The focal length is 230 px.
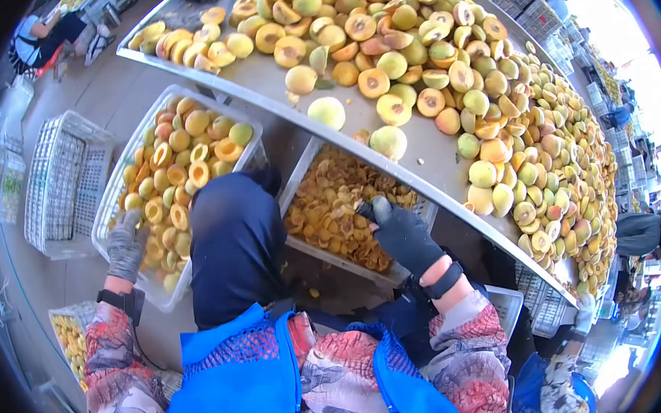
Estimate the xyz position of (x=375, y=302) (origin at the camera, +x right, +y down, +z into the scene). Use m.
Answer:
(0.154, 0.333, 0.752)

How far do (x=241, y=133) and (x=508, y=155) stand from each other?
1.963 feet

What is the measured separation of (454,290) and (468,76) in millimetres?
405

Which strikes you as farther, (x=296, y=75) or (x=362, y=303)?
(x=362, y=303)

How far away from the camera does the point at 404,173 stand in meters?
0.354

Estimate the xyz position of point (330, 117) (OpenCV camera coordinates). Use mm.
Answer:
(0, -147, 370)

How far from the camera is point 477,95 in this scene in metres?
0.354

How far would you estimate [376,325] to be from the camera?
312 millimetres

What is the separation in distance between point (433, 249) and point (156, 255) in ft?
2.051

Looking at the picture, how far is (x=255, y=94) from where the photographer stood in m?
0.338

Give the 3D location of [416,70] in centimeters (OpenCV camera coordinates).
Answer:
(17.1, -27.0, 38.5)

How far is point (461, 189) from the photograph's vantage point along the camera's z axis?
1.394 feet

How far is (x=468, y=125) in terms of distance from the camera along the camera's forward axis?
40.0cm

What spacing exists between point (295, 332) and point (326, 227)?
315mm

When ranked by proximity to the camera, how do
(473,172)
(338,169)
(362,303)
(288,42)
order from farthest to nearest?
(362,303)
(338,169)
(473,172)
(288,42)

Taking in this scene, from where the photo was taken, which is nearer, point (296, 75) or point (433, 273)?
point (433, 273)

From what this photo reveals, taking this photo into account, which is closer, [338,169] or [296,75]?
[296,75]

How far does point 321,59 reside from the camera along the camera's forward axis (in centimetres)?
36.4

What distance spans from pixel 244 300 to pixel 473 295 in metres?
0.345

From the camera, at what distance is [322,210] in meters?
0.543

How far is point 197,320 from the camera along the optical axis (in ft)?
1.112

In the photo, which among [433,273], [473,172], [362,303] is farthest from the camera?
[362,303]

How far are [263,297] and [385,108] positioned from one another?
1.249ft
